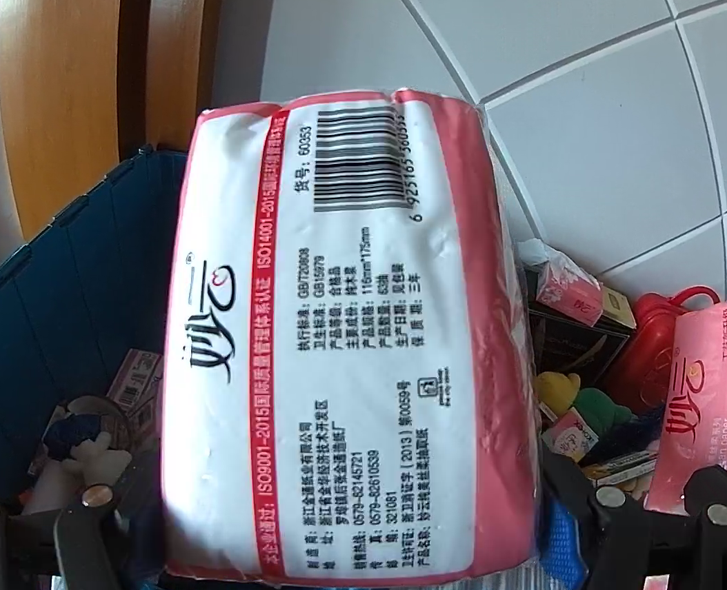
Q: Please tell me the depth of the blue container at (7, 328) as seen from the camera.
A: 32.3 cm
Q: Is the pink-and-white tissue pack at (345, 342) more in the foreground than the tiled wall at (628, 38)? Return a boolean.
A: True
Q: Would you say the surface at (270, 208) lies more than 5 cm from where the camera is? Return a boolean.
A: True
